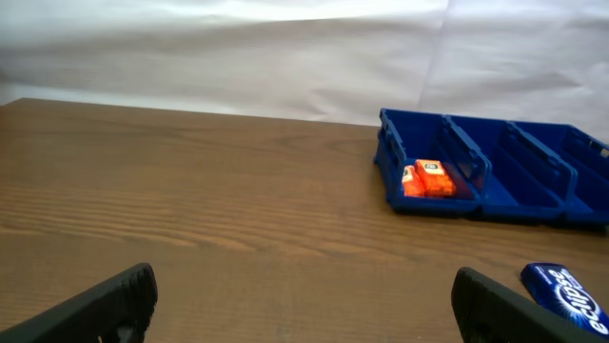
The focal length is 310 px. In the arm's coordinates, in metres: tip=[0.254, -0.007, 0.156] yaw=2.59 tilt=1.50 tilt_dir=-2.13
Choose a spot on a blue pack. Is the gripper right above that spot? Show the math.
Blue pack: at (559, 293)
Going straight down, the gripper lands: below the image
Gap right in the image: about 0.238 m
Gap up in the image: about 0.129 m
Image right, in the arm's axes = (cos(yaw), sin(yaw)) = (cos(2.59), sin(2.59)) = (-0.852, 0.524)
Image up, in the arm's axes = (-sin(yaw), cos(yaw)) = (-0.524, -0.852)
Move = gap right * image right + gap up * image up = 0.238 * (-0.852, 0.524) + 0.129 * (-0.524, -0.852) = (-0.270, 0.015) m
Goal = tip + move = (0.254, -0.007) + (-0.270, 0.015) = (-0.016, 0.008) m
Distance to move = sqrt((-0.270)^2 + 0.015^2) = 0.270 m
Lined up (within 0.02 m)? 0.270 >= 0.02, so no
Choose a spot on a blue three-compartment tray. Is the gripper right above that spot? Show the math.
Blue three-compartment tray: at (527, 168)
Going straight down, the gripper lands: below the image
Gap right in the image: about 0.302 m
Gap up in the image: about 0.315 m
Image right, in the arm's axes = (cos(yaw), sin(yaw)) = (cos(2.59), sin(2.59)) = (-0.852, 0.524)
Image up, in the arm's axes = (-sin(yaw), cos(yaw)) = (-0.524, -0.852)
Move = gap right * image right + gap up * image up = 0.302 * (-0.852, 0.524) + 0.315 * (-0.524, -0.852) = (-0.422, -0.110) m
Goal = tip + move = (0.254, -0.007) + (-0.422, -0.110) = (-0.168, -0.117) m
Distance to move = sqrt((-0.422)^2 + (-0.110)^2) = 0.436 m
Lined up (within 0.02 m)? 0.436 >= 0.02, so no
